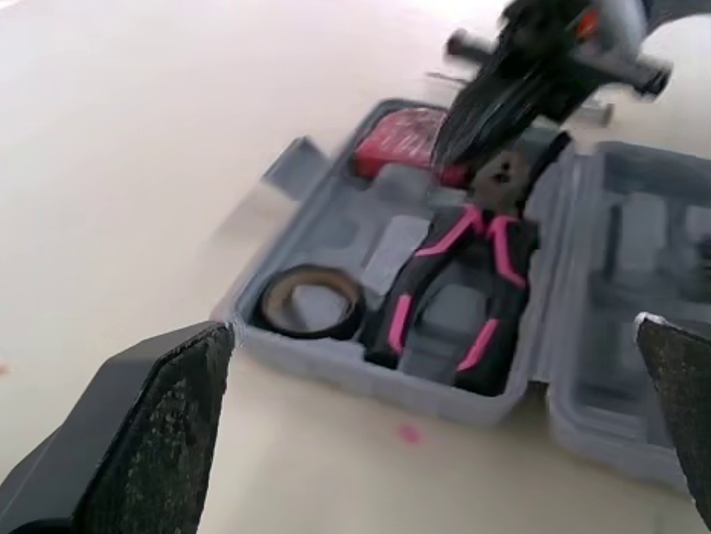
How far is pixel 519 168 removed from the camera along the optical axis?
0.299 meters

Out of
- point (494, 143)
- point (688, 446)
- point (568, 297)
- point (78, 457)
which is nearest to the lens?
point (78, 457)

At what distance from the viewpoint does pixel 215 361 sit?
97 millimetres

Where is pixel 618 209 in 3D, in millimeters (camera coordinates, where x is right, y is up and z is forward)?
(127, 28, 284)

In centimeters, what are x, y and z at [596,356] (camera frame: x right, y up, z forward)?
(9.2, -3.4, 22.3)

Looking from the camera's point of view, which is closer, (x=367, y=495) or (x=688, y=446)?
(x=688, y=446)

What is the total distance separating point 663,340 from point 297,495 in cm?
13.5

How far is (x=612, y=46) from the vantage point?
26.4cm

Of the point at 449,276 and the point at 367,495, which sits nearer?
the point at 367,495

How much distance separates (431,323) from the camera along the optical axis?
0.777 ft

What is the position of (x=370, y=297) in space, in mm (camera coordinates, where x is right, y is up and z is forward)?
(7, -12, 247)

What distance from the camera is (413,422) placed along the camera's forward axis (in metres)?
0.211

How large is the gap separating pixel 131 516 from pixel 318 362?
15.9 cm

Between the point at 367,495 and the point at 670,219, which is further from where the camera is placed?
the point at 670,219

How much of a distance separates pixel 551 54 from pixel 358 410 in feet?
0.590

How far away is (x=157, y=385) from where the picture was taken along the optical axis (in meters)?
0.073

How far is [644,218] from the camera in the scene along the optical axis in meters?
0.280

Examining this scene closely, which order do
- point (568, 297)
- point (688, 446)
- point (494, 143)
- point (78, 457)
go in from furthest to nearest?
point (494, 143)
point (568, 297)
point (688, 446)
point (78, 457)

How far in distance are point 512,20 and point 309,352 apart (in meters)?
0.178

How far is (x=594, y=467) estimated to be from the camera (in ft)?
0.644

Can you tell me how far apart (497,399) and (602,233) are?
0.112 metres

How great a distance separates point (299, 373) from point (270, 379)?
1.1 centimetres

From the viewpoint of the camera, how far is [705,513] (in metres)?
0.081
